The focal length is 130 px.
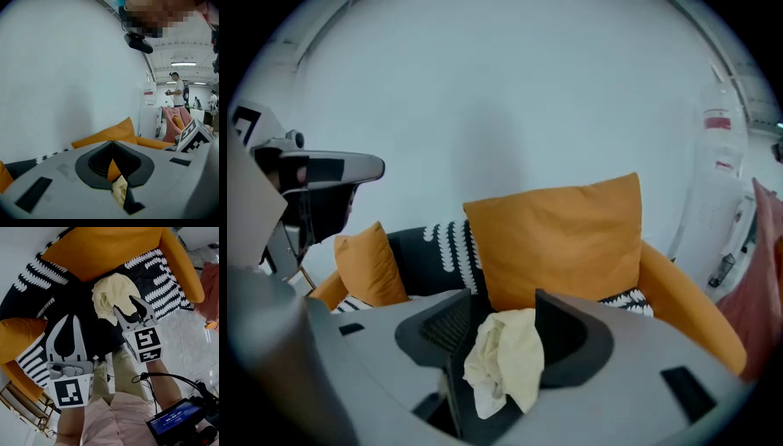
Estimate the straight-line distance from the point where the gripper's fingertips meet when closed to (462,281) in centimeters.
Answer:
41.5

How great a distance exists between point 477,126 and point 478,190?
0.211 m

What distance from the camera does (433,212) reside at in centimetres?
47.3

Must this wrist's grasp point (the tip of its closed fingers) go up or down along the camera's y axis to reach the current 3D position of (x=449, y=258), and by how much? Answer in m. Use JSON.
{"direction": "down", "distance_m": 0.073}

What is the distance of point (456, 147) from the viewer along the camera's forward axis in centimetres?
38.8

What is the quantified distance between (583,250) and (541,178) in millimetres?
261

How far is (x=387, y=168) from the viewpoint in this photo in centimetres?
41.3

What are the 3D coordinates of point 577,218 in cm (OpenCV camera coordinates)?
(17.2, -1.4, 28.8)

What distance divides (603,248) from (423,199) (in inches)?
24.15

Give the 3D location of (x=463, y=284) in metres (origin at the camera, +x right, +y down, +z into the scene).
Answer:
(-0.156, 0.227, 0.456)

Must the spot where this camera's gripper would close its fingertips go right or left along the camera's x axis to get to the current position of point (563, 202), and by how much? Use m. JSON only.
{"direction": "right", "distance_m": 0.147}

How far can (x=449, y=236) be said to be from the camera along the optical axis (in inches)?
17.87

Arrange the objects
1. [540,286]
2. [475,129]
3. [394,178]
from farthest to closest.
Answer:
[394,178], [475,129], [540,286]

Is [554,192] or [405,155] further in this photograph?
[405,155]

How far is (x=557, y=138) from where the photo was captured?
1.207 ft

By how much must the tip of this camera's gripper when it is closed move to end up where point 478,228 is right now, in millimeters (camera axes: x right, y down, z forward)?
(-62, -40, 238)

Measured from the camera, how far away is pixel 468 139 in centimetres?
37.8

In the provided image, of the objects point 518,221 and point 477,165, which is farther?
point 477,165

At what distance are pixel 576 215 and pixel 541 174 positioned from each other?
0.198 m

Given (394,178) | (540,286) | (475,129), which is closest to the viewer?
(540,286)

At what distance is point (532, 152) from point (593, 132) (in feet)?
0.789

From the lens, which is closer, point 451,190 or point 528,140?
point 528,140

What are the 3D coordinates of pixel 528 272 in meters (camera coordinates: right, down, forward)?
(0.058, 0.119, 0.310)

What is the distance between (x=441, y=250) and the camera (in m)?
0.453

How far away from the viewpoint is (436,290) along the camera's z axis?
0.468 meters

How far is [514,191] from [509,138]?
175 mm

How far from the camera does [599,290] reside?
0.305 m
